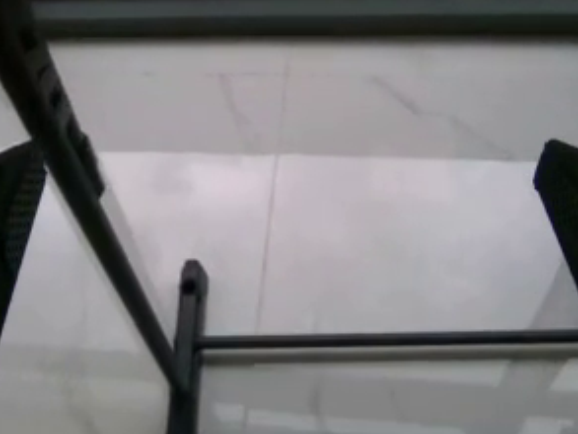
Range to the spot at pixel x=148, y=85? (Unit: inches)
The spot at pixel x=148, y=85 sits about 46.7 in away.
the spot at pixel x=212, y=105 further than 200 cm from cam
no
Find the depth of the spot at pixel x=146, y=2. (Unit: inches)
48.1 in from the camera.
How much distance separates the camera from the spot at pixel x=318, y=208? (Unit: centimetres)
102.3 cm or so.
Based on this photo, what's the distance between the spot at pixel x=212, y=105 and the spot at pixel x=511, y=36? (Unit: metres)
roughly 0.568 m
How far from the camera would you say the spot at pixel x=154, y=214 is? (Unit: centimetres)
Looks like 102.9 cm.
